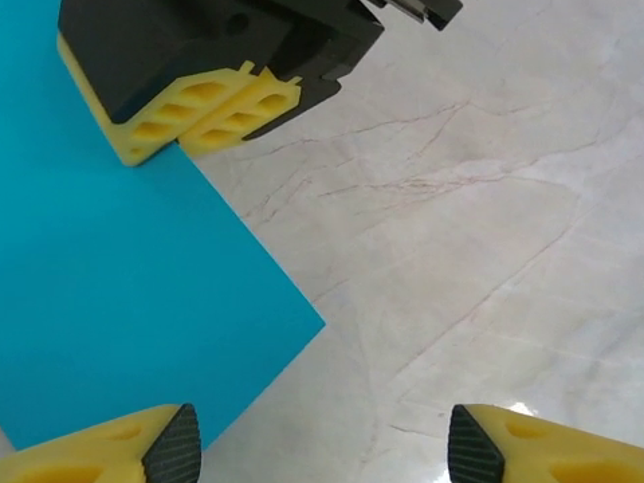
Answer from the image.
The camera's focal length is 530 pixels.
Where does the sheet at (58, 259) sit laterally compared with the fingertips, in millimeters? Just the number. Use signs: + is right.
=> -83
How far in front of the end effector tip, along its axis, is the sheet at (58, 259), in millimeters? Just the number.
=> 78
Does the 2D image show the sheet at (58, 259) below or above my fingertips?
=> above
